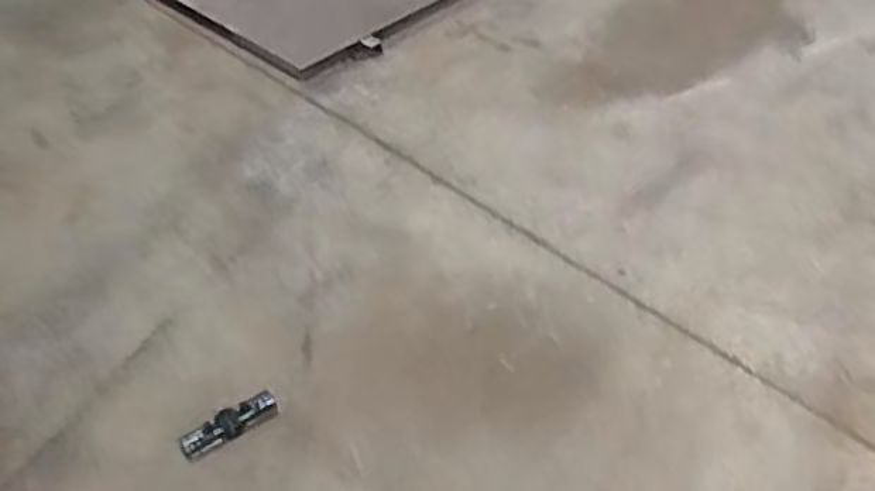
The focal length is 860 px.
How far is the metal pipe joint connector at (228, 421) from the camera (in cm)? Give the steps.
Endpoints: (180, 450), (276, 399)
True span ≈ 14.7 cm
Apparent span = √((276 - 180)² + (450 - 399)²) = 109 px
Depth = focal length × true span / apparent span = 860 × 14.7 / 109 = 116.0 cm
